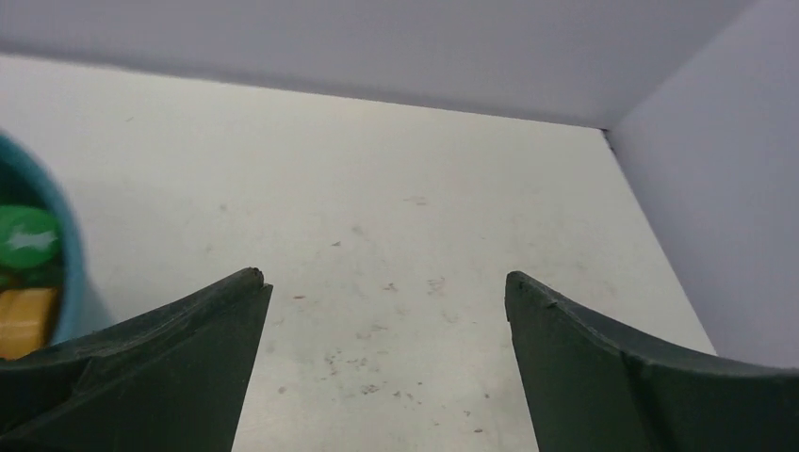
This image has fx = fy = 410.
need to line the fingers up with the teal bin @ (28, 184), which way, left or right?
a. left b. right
a
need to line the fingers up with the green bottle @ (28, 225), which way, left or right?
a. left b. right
a
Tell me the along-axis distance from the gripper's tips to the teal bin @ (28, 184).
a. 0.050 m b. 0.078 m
b
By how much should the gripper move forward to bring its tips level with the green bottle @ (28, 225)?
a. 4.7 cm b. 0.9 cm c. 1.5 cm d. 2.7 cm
a
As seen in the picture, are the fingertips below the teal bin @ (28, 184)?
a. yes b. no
a
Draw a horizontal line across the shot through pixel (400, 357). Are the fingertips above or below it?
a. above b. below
a
